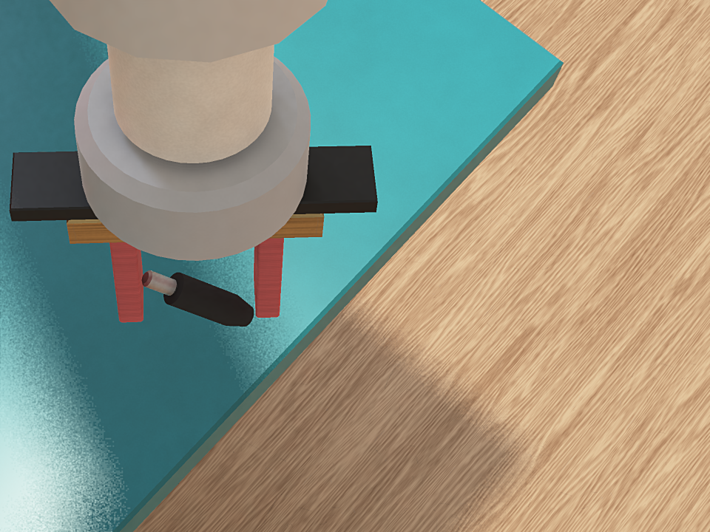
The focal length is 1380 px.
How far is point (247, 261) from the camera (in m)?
0.666
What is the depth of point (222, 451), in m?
1.297
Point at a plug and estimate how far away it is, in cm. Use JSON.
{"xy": [200, 298], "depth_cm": 44.5}
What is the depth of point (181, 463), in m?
0.622
